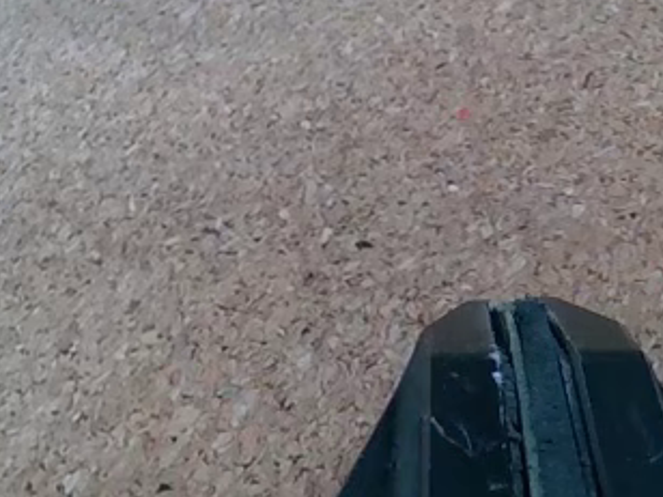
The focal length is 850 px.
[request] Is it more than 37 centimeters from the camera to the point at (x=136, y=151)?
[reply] No
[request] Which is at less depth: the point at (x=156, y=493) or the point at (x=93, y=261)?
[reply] The point at (x=156, y=493) is closer to the camera.
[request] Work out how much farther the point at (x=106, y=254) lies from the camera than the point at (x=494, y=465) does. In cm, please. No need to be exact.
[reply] 7 centimeters.
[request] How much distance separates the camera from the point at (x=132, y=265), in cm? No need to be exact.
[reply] Close to 13 centimeters.
